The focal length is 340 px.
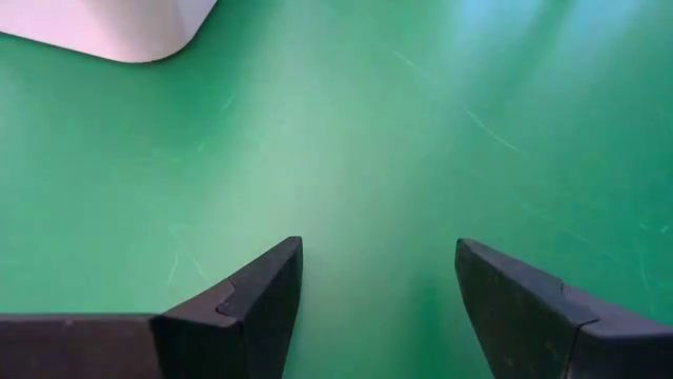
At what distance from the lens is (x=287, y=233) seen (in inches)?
5.03

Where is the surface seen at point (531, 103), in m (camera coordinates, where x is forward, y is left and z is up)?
(0.167, -0.095, 0.044)

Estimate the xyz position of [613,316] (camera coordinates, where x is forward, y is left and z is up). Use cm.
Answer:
(5.9, -4.8, -2.2)

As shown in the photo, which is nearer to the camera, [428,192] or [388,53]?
[428,192]

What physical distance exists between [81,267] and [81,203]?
0.025m

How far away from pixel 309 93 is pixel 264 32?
0.146 feet

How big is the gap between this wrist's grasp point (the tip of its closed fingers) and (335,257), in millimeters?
20

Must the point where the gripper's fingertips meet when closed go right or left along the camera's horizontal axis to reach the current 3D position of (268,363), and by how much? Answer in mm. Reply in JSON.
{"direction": "left", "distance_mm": 26}

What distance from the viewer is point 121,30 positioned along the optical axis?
0.138 metres

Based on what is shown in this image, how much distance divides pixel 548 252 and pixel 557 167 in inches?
1.65

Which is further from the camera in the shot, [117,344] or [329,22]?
[329,22]

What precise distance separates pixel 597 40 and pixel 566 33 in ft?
0.060

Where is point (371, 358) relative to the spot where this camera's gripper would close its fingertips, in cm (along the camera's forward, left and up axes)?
(0.3, -0.1, -3.6)

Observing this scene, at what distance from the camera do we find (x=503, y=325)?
7.9 centimetres

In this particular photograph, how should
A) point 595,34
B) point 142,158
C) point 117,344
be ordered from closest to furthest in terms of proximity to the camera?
1. point 117,344
2. point 142,158
3. point 595,34

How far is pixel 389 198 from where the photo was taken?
137mm

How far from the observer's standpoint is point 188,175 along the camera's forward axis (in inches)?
5.26

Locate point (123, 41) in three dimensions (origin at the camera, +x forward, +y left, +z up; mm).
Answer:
(142, 91, 64)

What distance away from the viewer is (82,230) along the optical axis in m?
0.121

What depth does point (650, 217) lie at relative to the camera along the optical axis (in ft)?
0.478

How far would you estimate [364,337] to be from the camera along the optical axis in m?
0.115

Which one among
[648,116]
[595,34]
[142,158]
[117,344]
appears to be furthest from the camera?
[595,34]

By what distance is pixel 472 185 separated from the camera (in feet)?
0.471

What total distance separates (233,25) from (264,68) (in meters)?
0.033

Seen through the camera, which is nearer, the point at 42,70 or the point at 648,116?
the point at 42,70

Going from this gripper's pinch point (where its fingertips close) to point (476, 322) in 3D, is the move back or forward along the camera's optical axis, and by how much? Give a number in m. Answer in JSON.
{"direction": "back", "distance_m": 0.018}

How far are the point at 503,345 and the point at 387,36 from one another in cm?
15.3
